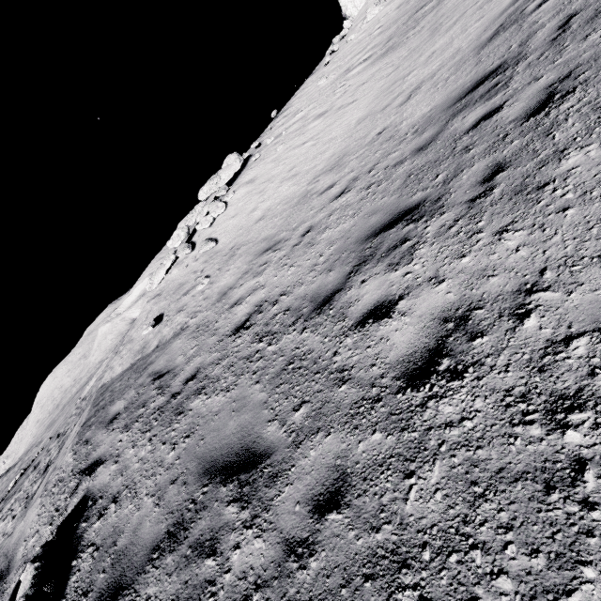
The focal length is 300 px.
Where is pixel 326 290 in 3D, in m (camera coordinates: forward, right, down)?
(4.88, 0.42, -0.16)

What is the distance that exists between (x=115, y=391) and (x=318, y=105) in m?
15.6

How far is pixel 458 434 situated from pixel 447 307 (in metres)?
1.24

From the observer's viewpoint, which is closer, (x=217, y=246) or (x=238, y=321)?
(x=238, y=321)

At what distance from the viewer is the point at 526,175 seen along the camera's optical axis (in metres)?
3.37

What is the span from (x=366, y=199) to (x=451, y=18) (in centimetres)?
1011

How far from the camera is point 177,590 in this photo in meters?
2.69

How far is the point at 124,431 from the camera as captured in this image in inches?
229

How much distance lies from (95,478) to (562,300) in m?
6.96

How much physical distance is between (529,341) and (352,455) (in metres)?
1.65

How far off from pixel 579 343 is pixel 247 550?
9.84 feet

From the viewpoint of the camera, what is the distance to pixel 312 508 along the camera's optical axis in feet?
8.02

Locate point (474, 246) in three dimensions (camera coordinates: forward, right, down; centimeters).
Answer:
(322, 187, -58)

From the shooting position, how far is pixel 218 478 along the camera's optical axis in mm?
3426

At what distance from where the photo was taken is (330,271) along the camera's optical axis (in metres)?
5.26

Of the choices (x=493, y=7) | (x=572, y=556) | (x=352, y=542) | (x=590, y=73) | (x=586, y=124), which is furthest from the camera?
(x=493, y=7)

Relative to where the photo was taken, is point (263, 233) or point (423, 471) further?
point (263, 233)

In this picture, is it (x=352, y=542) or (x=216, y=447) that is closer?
(x=352, y=542)

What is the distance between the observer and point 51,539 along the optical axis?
14.4 feet

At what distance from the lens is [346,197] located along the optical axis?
7.14 m

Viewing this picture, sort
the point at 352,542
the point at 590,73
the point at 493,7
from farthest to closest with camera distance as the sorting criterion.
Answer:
the point at 493,7
the point at 590,73
the point at 352,542

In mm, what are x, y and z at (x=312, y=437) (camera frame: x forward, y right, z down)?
(2992, 117, 1361)

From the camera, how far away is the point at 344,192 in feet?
24.5
